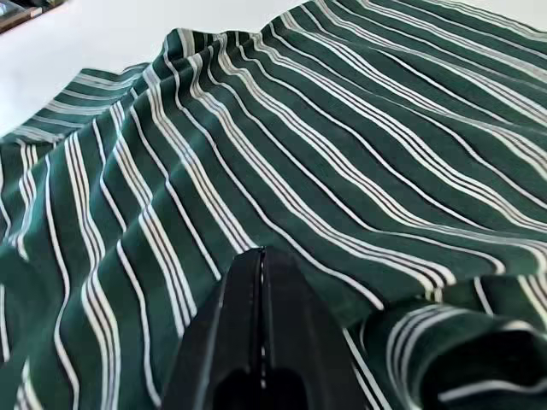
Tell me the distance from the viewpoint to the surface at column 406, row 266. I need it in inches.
Around 4.5 inches

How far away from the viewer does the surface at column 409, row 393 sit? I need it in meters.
Around 0.093 meters

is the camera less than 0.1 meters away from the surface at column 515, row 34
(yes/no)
No

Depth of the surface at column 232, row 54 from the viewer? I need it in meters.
Around 0.229 meters

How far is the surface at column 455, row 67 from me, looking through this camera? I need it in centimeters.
Around 18.8 centimeters

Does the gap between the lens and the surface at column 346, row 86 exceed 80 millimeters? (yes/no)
Yes

